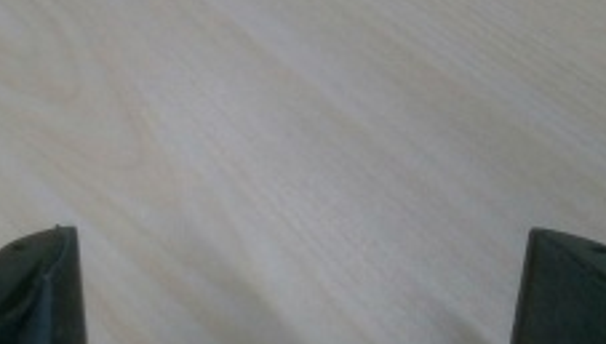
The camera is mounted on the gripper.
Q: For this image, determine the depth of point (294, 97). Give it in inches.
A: 6.0 inches
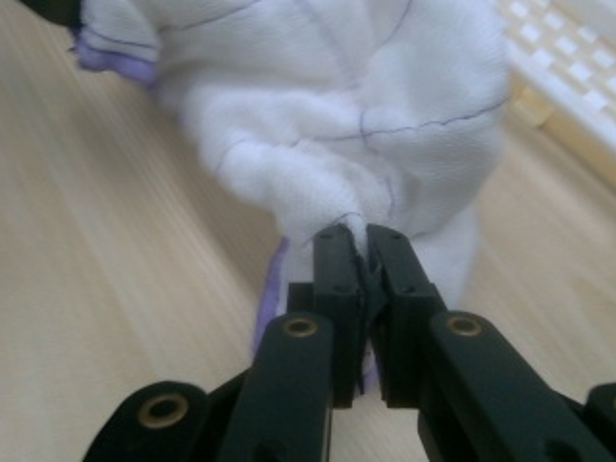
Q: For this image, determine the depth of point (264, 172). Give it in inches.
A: 3.8 inches
